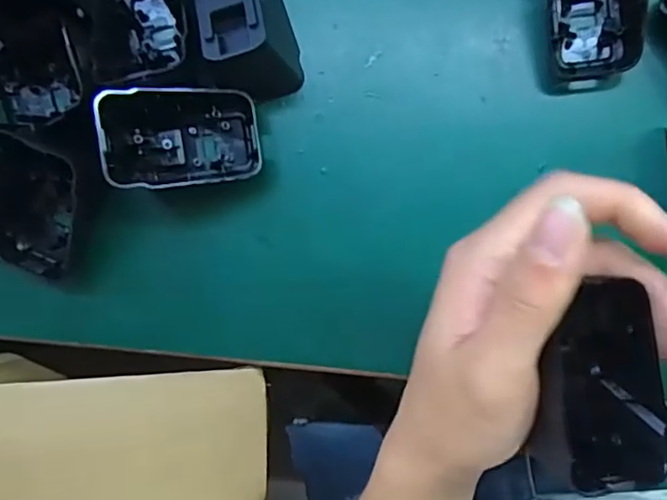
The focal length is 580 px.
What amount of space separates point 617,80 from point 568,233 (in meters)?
0.16

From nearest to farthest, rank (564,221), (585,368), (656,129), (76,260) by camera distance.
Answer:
(564,221)
(585,368)
(656,129)
(76,260)

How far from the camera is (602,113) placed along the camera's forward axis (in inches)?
11.01

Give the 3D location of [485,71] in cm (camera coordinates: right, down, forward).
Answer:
(7.6, -8.8, 28.7)

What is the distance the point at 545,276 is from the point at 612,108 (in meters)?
0.16

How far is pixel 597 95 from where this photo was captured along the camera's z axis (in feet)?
0.92

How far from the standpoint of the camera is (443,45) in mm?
289

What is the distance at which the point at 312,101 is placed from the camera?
30.0 cm

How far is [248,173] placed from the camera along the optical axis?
11.83 inches

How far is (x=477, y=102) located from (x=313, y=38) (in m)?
0.09

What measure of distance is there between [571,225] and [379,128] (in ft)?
0.50

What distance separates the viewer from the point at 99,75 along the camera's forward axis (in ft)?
0.91

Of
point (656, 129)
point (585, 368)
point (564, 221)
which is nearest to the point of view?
point (564, 221)

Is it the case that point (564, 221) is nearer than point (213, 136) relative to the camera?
Yes

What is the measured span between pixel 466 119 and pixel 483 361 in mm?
153

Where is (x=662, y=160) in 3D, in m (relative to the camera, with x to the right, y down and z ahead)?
(0.161, -0.044, 0.271)

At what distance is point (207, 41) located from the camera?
27.3 cm

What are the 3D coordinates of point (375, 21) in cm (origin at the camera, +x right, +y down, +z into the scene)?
(2.2, -11.3, 29.4)

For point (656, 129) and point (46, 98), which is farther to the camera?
point (46, 98)

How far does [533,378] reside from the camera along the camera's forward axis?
0.586 ft

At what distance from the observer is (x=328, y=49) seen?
0.979ft

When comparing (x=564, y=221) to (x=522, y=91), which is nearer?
(x=564, y=221)

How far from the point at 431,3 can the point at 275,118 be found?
0.10m
